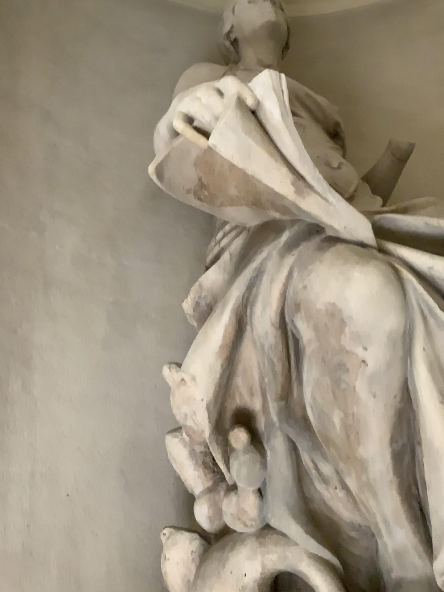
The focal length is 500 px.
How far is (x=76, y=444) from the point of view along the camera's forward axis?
1786mm

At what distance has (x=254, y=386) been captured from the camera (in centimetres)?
145

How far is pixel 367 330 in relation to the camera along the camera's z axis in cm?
109

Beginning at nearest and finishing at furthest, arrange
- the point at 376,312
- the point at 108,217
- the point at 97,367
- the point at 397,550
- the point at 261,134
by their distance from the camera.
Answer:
the point at 376,312 < the point at 261,134 < the point at 397,550 < the point at 97,367 < the point at 108,217

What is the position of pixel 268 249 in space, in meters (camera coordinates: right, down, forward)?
(0.12, -0.12, 1.34)

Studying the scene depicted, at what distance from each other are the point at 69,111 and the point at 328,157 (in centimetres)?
126

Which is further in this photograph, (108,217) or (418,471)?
(108,217)

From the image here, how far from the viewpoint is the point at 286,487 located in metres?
1.36

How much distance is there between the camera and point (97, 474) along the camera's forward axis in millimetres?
1796

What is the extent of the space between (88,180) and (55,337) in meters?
0.80

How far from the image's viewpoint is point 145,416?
2.01 metres

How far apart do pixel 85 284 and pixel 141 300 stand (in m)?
0.26

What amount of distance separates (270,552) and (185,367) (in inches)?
21.5

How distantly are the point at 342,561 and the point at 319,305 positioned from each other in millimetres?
799

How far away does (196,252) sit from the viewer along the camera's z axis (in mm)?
2512

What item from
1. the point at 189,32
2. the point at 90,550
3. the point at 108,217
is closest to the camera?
the point at 90,550

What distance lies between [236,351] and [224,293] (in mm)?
190

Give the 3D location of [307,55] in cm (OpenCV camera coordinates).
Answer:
(58, -163, 341)

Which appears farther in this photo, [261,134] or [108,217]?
[108,217]

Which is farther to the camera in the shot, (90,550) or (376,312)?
(90,550)

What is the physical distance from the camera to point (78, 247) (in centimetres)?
212

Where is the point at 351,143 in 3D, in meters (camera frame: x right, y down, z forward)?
(0.80, -0.94, 3.11)

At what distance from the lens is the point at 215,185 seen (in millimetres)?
1426
